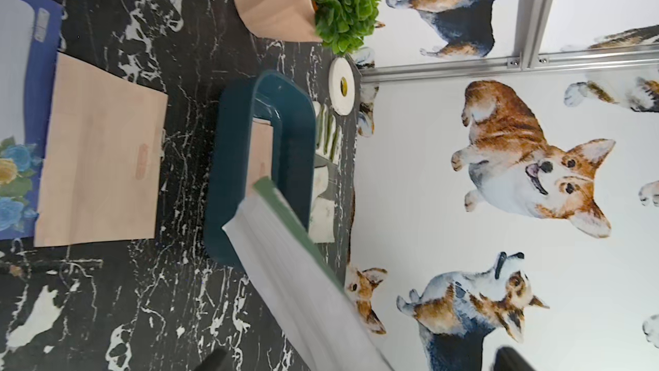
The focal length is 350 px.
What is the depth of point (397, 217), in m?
0.89
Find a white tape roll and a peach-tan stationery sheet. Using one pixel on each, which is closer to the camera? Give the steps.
White tape roll: at (339, 77), depth ≈ 76.8 cm
Peach-tan stationery sheet: at (97, 203), depth ≈ 29.5 cm
Compare the depths: 29.5 < 76.8
Closer to the camera: peach-tan stationery sheet
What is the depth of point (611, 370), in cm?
68.3
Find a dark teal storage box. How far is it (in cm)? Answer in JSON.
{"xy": [249, 103], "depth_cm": 39.5}
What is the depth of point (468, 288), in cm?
80.1
